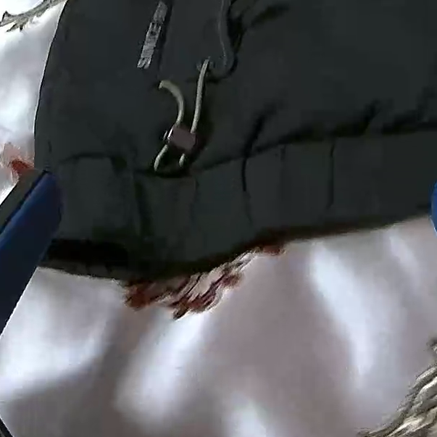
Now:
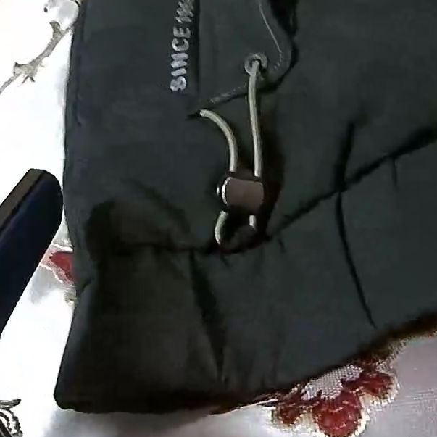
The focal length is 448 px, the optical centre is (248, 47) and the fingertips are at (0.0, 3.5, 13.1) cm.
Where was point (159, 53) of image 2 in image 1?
[133, 40]
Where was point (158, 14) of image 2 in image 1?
[137, 12]
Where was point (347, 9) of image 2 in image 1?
[280, 45]
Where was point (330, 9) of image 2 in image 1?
[269, 42]
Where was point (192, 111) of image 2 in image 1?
[152, 83]
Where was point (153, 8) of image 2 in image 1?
[133, 6]
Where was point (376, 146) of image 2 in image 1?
[275, 133]
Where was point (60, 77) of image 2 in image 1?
[47, 34]
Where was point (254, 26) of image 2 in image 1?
[210, 38]
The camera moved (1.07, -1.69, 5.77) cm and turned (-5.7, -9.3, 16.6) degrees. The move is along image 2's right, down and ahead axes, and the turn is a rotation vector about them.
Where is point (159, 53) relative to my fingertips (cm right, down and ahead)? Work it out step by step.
In image 1: (133, 40)
Lens distortion: small
With the camera's turn undone = (133, 40) rotated by (5.7, 9.3, -16.6) degrees = (203, 19)
Shift in x = 203 - 159 = 44 px
Pixels from centre = 203 - 248 = -45 px
Depth = (focal length · move right - pixels from centre · move ahead) / shift = (448 · 1.07 - (-45) · 5.77) / 44 = (479.36 - (-259.65)) / 44 = 739.01 / 44 = 16.8 cm
Right of the camera = (x - centre x) · depth / focal length = (159 - 248) · 16.8 / 448 = -3.3 cm
Down from the camera = (y - centre y) · depth / focal length = (53 - 47) · 16.8 / 448 = 0.2 cm
From the fingertips = (right, down, depth) - fingertips = (-3.3, 0.2, 16.8) - (0.0, 3.5, 13.1) = (-3.3, -3.3, 3.7) cm
Between the fingers? no
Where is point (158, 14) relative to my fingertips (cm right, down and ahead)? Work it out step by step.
In image 1: (137, 12)
Lens distortion: small
With the camera's turn undone = (137, 12) rotated by (5.7, 9.3, -16.6) degrees = (199, -9)
Shift in x = 199 - 158 = 41 px
Pixels from centre = 199 - 248 = -49 px
Depth = (focal length · move right - pixels from centre · move ahead) / shift = (448 · 1.07 - (-49) · 5.77) / 41 = (479.36 - (-282.73)) / 41 = 762.09 / 41 = 18.6 cm
Right of the camera = (x - centre x) · depth / focal length = (158 - 248) · 18.6 / 448 = -3.7 cm
Down from the camera = (y - centre y) · depth / focal length = (14 - 47) · 18.6 / 448 = -1.4 cm
From the fingertips = (right, down, depth) - fingertips = (-3.7, -1.4, 18.6) - (0.0, 3.5, 13.1) = (-3.7, -4.9, 5.5) cm
Between the fingers? no
